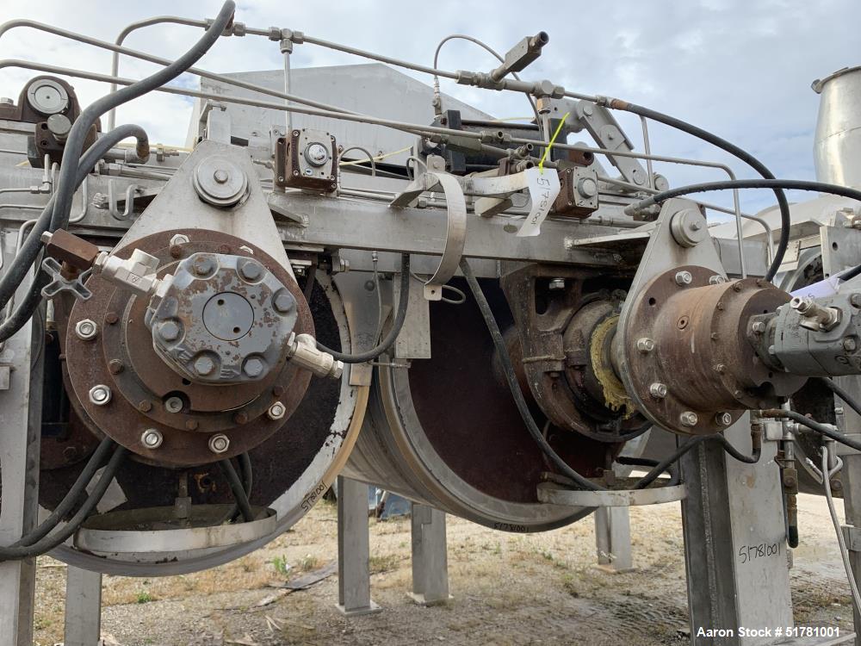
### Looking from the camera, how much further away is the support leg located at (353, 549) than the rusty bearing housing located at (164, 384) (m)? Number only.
2.02

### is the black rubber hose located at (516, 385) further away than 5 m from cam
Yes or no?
No.

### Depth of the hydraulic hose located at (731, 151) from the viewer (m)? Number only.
2.10

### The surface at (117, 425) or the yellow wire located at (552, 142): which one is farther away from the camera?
yellow wire located at (552, 142)

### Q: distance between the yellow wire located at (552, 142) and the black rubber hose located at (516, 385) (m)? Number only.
0.49

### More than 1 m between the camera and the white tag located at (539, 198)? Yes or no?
Yes.

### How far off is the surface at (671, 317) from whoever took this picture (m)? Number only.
1.89

